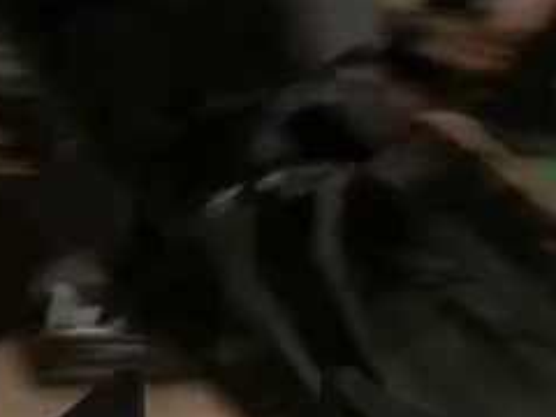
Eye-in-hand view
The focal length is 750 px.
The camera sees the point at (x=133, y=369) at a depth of 44.2 centimeters.
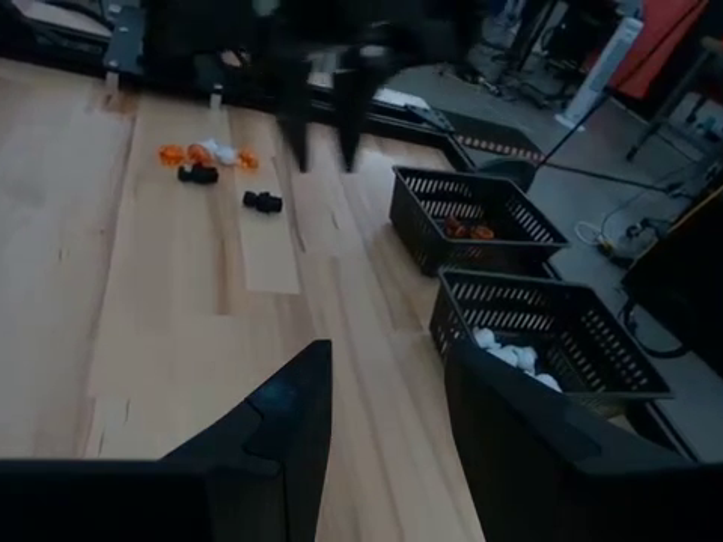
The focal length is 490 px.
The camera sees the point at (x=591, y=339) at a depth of 42.1 centimeters.
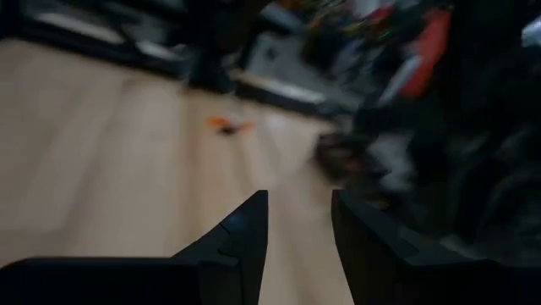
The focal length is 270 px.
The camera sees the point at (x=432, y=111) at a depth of 20.5 centimeters.
